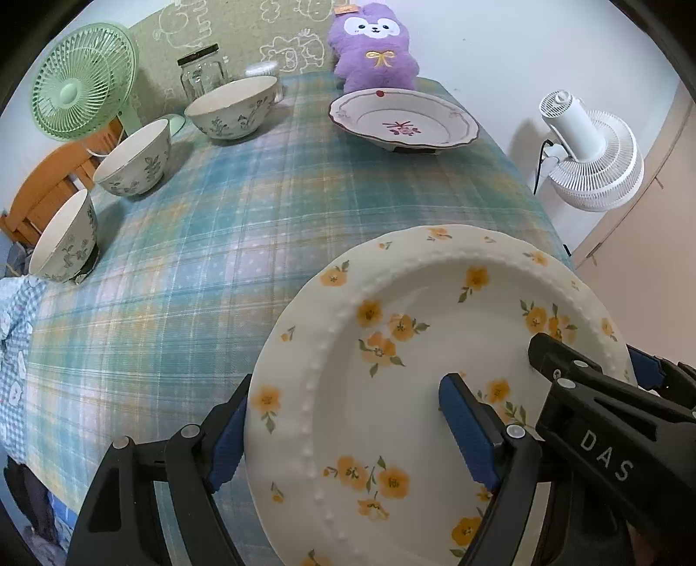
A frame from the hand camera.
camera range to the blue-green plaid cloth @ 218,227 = 21.5 centimetres
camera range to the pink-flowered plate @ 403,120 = 28.3 centimetres
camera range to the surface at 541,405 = 11.1 centimetres
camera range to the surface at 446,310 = 13.4 centimetres
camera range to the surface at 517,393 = 11.9 centimetres
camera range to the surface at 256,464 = 7.9 centimetres
